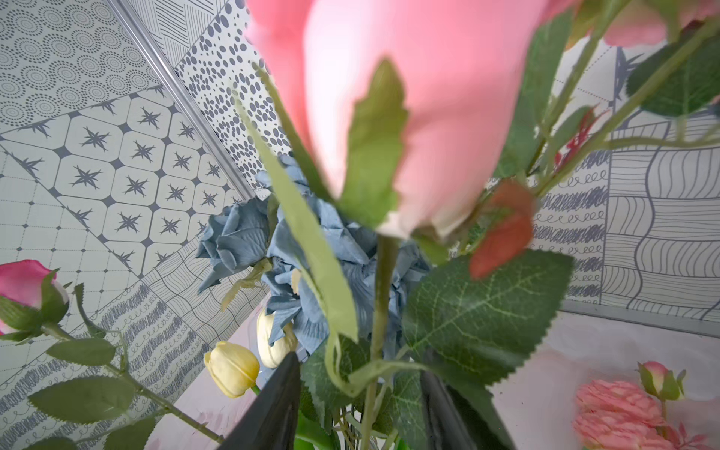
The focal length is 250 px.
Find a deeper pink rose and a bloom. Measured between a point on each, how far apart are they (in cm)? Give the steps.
Deeper pink rose: pixel (623, 397), depth ≈ 26.2 cm
Bloom: pixel (231, 361), depth ≈ 20.8 cm
Gap in the image plane ≈ 38.7 cm
Depth gap = 26.2 - 20.8 = 5.4 cm
Straight-line distance = √(gap in the image plane² + depth gap²) = √(38.7² + 5.4²) = 39.1 cm
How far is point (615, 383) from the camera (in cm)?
27.4
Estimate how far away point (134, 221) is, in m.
0.592
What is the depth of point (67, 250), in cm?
51.0
